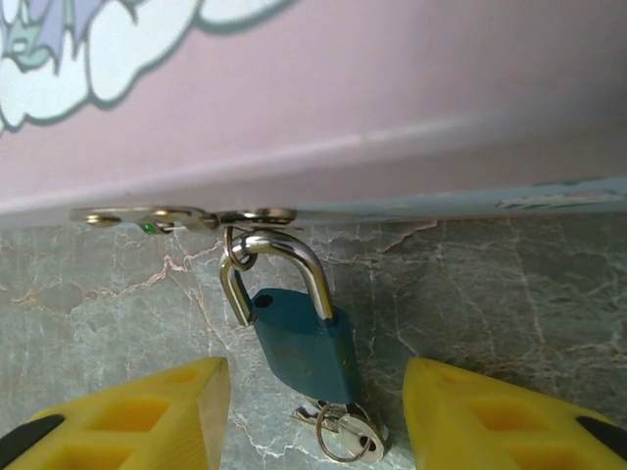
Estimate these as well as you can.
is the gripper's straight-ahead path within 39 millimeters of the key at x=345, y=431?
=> yes
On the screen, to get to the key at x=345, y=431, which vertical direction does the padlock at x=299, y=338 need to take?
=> down
